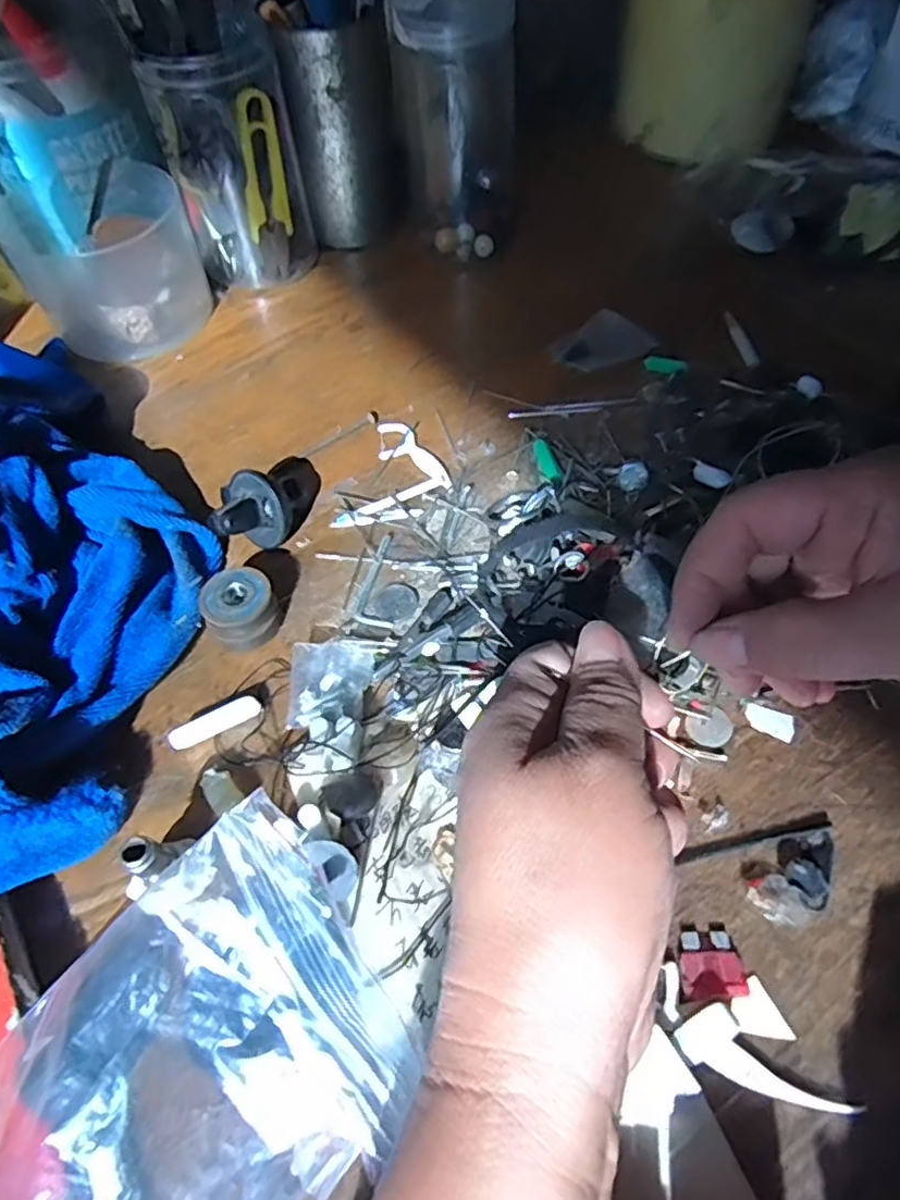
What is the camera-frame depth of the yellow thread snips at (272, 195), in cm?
40.1
